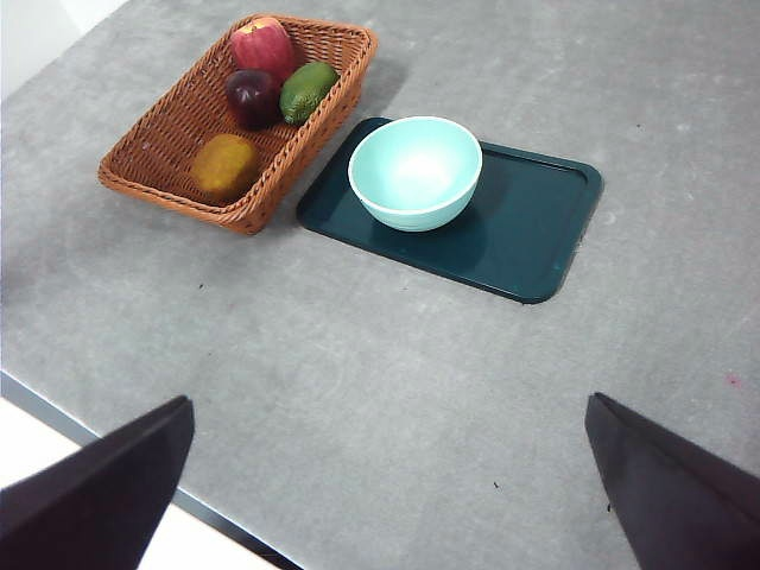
Depth reading at the green fruit at pixel (306, 90) (inches)? Digits only.
22.0

Before I do anything, I need to know how wide the green fruit at pixel (306, 90) is. In inches, please. Digits only.
1.7

Please determine how far apart the dark purple fruit at pixel (252, 96) and the red apple at pixel (264, 49) are. In inches, please. Digits only.
2.6

What gripper opening do I need for the dark purple fruit at pixel (252, 96) (inches)? Digits only.
2.1

Tell me how long the green fruit at pixel (306, 90) is, end to end. In inches, please. Digits only.
2.9

